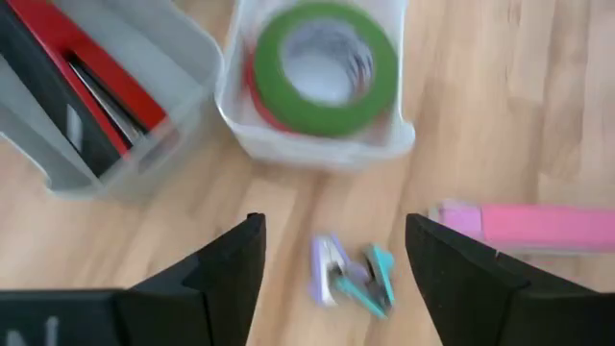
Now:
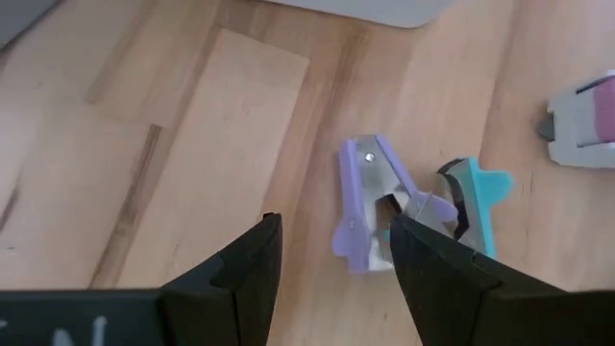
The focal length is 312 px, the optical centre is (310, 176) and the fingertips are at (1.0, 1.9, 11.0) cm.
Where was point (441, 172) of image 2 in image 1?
[361, 252]
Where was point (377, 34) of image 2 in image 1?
[331, 178]
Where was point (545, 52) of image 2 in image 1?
[429, 181]
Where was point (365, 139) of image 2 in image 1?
[324, 234]
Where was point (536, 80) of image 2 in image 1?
[423, 197]
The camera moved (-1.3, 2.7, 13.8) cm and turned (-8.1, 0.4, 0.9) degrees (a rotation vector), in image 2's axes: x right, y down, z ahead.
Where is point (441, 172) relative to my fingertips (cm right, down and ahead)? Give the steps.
In image 1: (361, 252)
Lens distortion: small
With the camera's turn undone = (361, 252) rotated by (8.1, -0.4, -0.9) degrees = (358, 206)
Parallax in x = 358 − 441 = -83 px
Pixels from centre = 358 − 310 = 48 px
Depth = (focal length × move right − pixels from centre × move ahead) / parallax = (312 × (-1.3) − 48 × 13.8) / (-83) = (-405.6 − 662.4) / (-83) = -1068 / (-83) = 12.9 cm
Right of the camera = (x − centre x) × depth / focal length = (441 − 310) × 12.9 / 312 = 5.4 cm
Down from the camera = (y − centre y) × depth / focal length = (172 − 176) × 12.9 / 312 = -0.2 cm
From the fingertips = (right, down, depth) − fingertips = (5.4, -0.2, 12.9) − (1.0, 1.9, 11.0) = (4.4, -2.1, 1.9) cm
Is that point where the fingertips would close? no
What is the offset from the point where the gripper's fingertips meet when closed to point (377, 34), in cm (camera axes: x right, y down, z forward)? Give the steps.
In image 1: (331, 178)
Lens distortion: small
With the camera's turn undone = (331, 178) rotated by (8.1, -0.4, -0.9) degrees = (329, 133)
Parallax in y = 133 − 34 = 99 px
Pixels from centre = 133 − 176 = -43 px
Depth = (focal length × move down − pixels from centre × move ahead) / parallax = (312 × 2.7 − (-43) × 13.8) / 99 = (842.4 − (-593.4)) / 99 = 1435.8 / 99 = 14.5 cm
Right of the camera = (x − centre x) × depth / focal length = (377 − 310) × 14.5 / 312 = 3.1 cm
Down from the camera = (y − centre y) × depth / focal length = (34 − 176) × 14.5 / 312 = -6.6 cm
From the fingertips = (right, down, depth) − fingertips = (3.1, -6.6, 14.5) − (1.0, 1.9, 11.0) = (2.1, -8.5, 3.5) cm
Is that point where the fingertips would close? no
